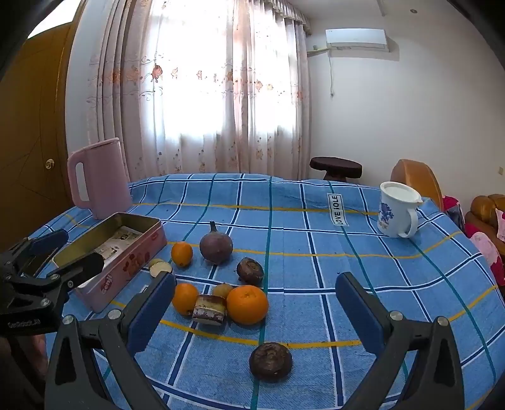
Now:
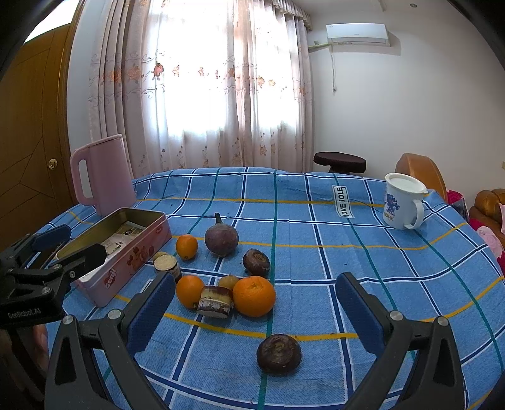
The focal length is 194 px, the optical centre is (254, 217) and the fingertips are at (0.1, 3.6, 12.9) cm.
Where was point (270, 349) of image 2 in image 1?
[262, 356]
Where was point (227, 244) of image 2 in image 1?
[221, 252]
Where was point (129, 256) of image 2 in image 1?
[125, 263]
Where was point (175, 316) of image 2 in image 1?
[171, 323]
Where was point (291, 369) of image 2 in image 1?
[282, 376]
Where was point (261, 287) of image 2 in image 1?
[254, 296]
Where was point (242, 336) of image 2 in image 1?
[236, 343]
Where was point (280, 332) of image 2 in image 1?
[272, 340]
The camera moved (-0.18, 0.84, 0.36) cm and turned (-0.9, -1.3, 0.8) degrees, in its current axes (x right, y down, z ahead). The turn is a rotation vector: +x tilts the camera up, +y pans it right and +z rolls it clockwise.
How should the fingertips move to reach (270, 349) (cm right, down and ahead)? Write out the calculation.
In image 1: (262, 356)
Lens distortion: too large to triangulate
Estimated depth: about 13.7 cm
Right of the camera: about 1.4 cm
Down from the camera: about 11.2 cm
From the fingertips = (right, down, depth) - fingertips = (1.4, 11.2, 13.7) - (0.1, 3.6, 12.9) = (1.3, 7.6, 0.8) cm
Between the fingers? no
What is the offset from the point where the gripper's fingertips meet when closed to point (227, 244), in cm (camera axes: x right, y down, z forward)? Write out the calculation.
In image 1: (221, 252)
Lens distortion: small
Without the rotation = (221, 252) rotated by (0.9, 1.3, -0.8) degrees = (226, 249)
Disparity in y = 249 - 244 = 5 px, too small to triangulate
Estimated depth: about 27.4 cm
Right of the camera = (x - centre x) * depth / focal length = (227 - 254) * 27.4 / 194 = -3.8 cm
Down from the camera = (y - centre y) * depth / focal length = (244 - 217) * 27.4 / 194 = 3.8 cm
From the fingertips = (right, down, depth) - fingertips = (-3.8, 3.8, 27.4) - (0.1, 3.6, 12.9) = (-3.9, 0.2, 14.5) cm
Between the fingers? no
